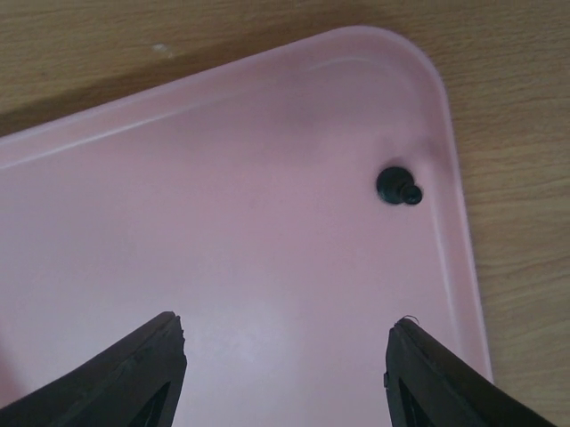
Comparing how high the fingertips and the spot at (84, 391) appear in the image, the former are higher.
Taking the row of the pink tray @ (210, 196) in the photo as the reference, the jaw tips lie below it.
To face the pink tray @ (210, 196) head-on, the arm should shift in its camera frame up.
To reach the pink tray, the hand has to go left.
